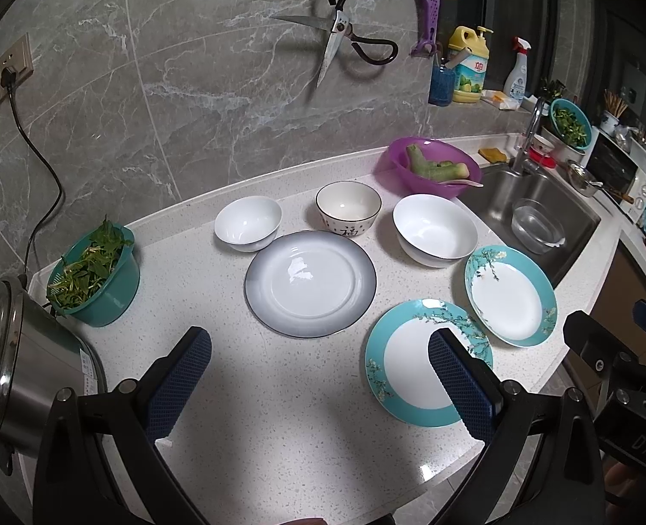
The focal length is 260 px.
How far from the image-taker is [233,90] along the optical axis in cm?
33.9

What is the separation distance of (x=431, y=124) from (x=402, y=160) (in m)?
0.162

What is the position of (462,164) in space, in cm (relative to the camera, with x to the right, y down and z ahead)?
(30.7, -21.3, 49.5)

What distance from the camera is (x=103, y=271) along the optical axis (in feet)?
1.052

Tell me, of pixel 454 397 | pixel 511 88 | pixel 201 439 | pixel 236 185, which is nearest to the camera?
pixel 454 397

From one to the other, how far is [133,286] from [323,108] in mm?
467

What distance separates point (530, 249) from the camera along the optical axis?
2.371ft

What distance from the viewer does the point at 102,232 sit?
13.92 inches

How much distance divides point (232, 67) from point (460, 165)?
48.7 cm

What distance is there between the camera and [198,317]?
14.17 inches

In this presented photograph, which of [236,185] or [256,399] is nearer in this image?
[256,399]

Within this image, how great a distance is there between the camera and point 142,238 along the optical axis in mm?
433

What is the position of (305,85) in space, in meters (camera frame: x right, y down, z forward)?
(-0.030, -0.305, 0.383)

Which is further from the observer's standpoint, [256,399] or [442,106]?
[442,106]

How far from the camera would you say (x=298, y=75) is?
1.196ft

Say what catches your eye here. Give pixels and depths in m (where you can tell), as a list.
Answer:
- sink [542, 212]: 0.773 m
- steel pot [23, 366]

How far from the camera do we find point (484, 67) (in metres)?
0.496

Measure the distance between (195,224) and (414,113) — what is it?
53.9 cm
